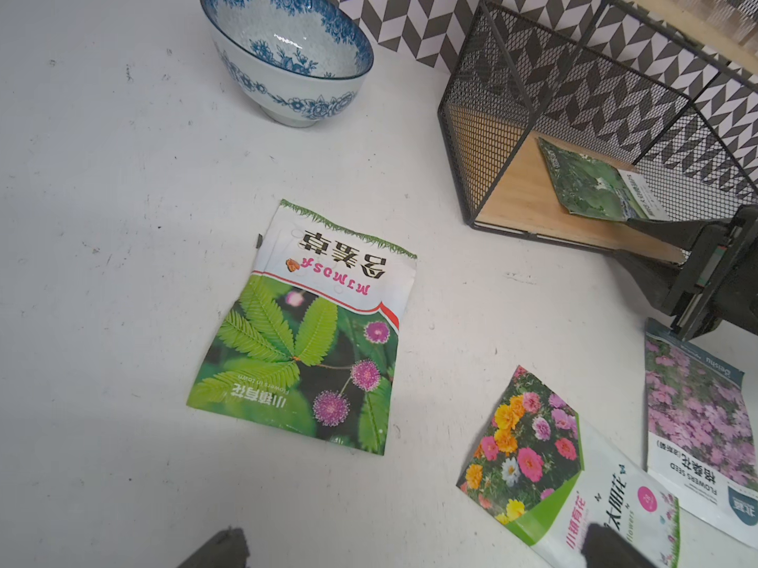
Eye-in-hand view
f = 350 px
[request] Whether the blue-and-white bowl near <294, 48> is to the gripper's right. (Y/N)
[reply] N
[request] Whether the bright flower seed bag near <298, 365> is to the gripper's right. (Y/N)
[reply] N
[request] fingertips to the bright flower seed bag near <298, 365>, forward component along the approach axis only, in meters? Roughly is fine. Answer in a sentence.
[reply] The remaining forward travel before the fingers are even with the bright flower seed bag near <298, 365> is 0.11 m.
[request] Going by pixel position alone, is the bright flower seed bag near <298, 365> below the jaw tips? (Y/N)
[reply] N.
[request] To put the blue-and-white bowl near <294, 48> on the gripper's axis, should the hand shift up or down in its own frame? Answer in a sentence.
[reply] To aim directly at the blue-and-white bowl near <294, 48>, the end effector must shift, in its own frame, up.
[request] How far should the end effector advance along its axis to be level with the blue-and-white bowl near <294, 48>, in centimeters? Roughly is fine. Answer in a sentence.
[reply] Projected onto the approach axis, the distance from the fingertips to the blue-and-white bowl near <294, 48> comes to 31 cm.
